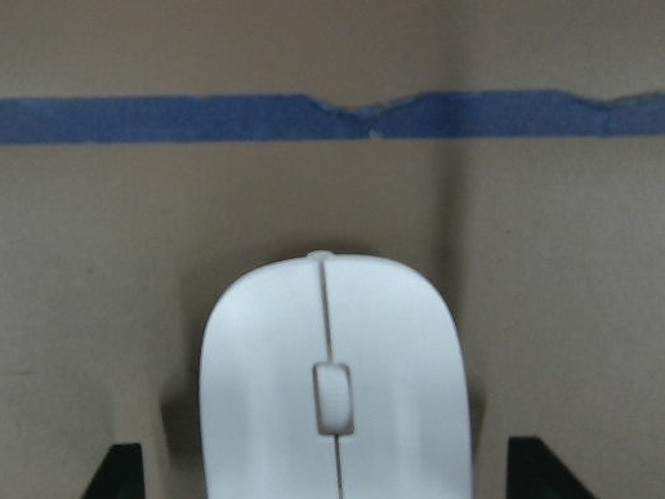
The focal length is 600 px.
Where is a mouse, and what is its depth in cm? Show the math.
Location: (335, 404)
Edges: (200, 399), (467, 399)
Size in the image = 467 - 200 = 267 px
Actual size: about 5.7 cm
Distance from the camera = focal length * actual size / size in the image = 600 * 5.7 / 267 = 12.8 cm
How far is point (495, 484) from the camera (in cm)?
15.6
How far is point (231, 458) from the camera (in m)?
0.129
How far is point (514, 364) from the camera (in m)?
0.147
